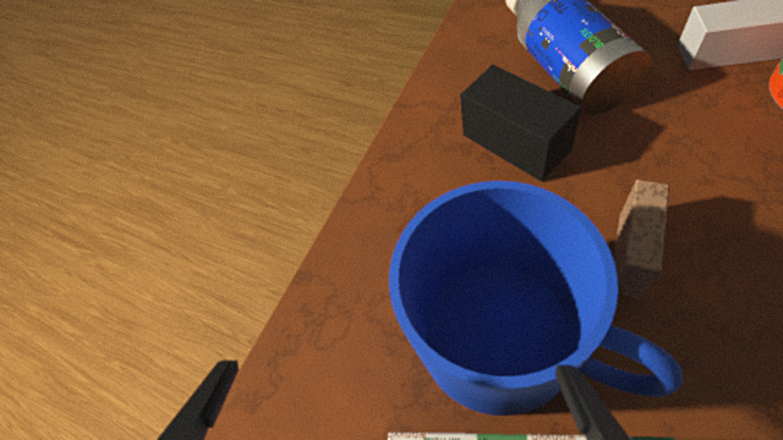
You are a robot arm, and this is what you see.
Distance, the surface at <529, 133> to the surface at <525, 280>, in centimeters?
9.3
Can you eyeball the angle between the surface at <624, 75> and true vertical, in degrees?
0
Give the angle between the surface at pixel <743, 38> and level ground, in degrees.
90
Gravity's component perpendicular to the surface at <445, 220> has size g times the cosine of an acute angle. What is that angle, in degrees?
89
